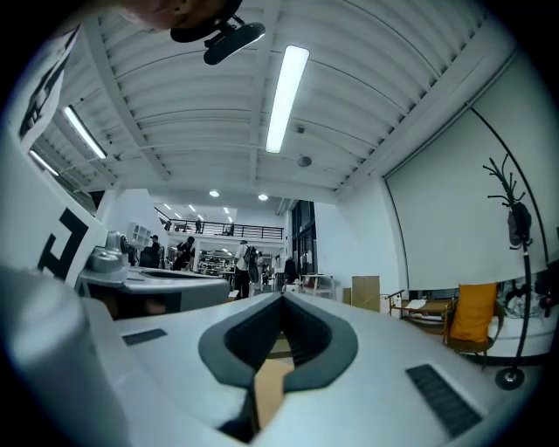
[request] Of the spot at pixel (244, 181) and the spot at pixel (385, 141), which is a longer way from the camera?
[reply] The spot at pixel (244, 181)
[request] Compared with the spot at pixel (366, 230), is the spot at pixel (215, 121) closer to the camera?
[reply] Yes
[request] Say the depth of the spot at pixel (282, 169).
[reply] 2.35 m
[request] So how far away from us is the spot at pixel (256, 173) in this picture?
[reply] 2.42 m
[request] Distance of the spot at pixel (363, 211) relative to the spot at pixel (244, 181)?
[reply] 2.33 m
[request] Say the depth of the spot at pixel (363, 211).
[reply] 2.14 m
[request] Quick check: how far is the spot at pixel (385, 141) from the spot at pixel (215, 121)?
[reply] 2.46 m
